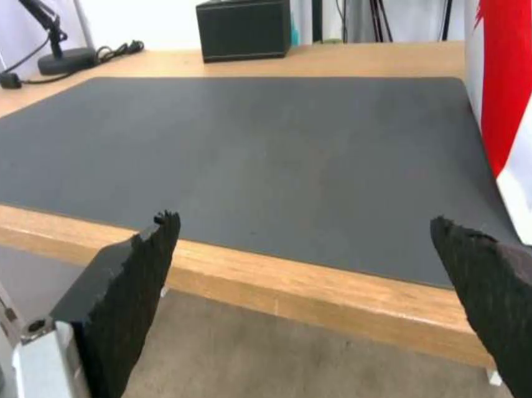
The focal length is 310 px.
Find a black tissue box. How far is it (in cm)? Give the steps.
Position in the image: (239, 30)
Edge pixels: (199, 31), (289, 26)
Apparent span = √((289 - 199)² + (31 - 26)²) = 90 px
True span ≈ 21.0 cm
Depth = focal length · true span / apparent span = 310 · 21.0 / 90 = 72.3 cm
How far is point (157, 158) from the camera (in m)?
0.422
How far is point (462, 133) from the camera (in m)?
0.397
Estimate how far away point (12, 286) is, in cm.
102.8
